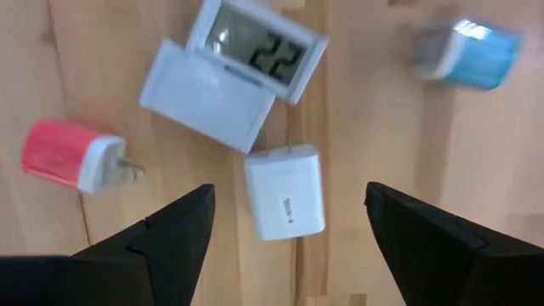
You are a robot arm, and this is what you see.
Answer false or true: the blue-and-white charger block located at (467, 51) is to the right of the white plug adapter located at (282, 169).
true
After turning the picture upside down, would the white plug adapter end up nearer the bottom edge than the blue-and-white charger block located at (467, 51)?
no
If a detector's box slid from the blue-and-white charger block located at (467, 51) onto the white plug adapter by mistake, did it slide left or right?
left
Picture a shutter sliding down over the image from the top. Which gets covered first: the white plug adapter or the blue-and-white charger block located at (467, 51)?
the blue-and-white charger block
